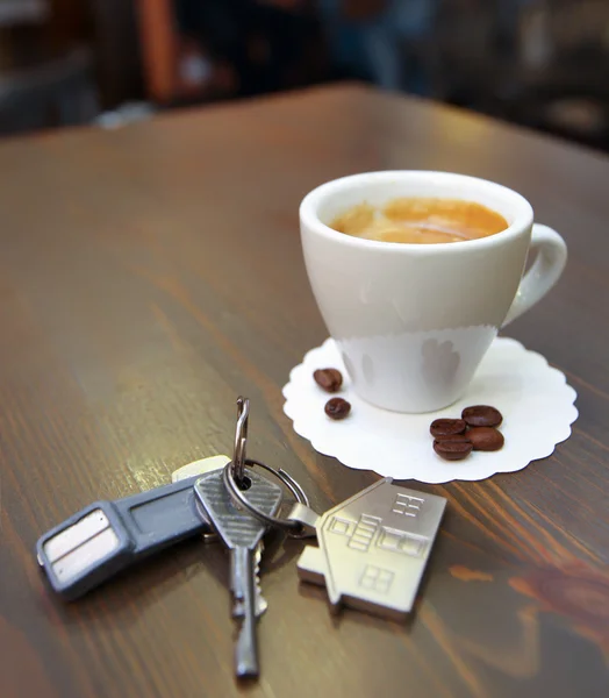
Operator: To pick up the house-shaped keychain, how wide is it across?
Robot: About 0.030 meters
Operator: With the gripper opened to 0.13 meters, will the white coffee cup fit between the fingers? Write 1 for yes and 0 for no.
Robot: 1
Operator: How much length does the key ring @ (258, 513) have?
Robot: About 0.028 meters
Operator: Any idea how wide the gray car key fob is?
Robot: About 0.017 meters
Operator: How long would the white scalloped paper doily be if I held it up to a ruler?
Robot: About 0.084 meters
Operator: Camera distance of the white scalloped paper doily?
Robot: About 0.329 meters
